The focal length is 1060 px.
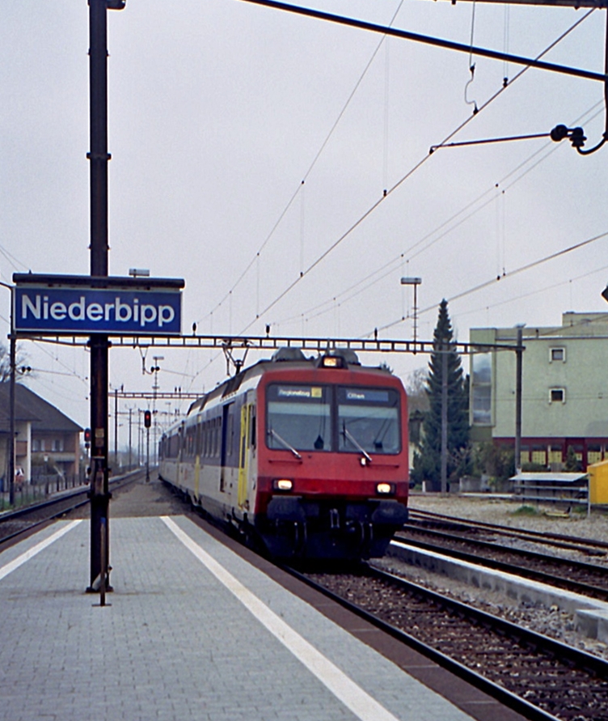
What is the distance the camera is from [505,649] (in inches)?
403

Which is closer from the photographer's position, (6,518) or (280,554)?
(280,554)

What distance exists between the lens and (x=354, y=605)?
11863 millimetres

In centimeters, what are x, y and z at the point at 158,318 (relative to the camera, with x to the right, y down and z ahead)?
(-154, -45, 1130)

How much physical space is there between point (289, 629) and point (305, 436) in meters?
6.53

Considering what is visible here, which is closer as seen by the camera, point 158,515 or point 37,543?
point 37,543

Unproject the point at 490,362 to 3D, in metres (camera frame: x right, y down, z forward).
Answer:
(11.62, 0.10, 65.67)

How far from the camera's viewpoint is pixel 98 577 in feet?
39.3

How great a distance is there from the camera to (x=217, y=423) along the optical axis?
22.4 meters

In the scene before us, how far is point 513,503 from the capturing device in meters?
41.0

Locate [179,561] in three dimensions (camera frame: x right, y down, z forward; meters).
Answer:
(-1.83, 2.95, 15.68)

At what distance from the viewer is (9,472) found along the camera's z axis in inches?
1618

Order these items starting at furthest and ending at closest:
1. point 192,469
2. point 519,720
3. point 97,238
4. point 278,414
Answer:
point 192,469 > point 278,414 > point 97,238 > point 519,720

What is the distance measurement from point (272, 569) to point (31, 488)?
38.0 meters

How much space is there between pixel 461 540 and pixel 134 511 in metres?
13.6

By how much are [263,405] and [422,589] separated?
3933mm

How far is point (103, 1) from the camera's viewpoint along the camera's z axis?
1099cm

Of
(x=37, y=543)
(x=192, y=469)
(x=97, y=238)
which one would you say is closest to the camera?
(x=97, y=238)

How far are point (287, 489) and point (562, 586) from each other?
4.23m

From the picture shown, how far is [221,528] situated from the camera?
23.4 meters

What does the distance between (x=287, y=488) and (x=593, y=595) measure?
462 cm

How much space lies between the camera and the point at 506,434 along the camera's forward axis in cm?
6387
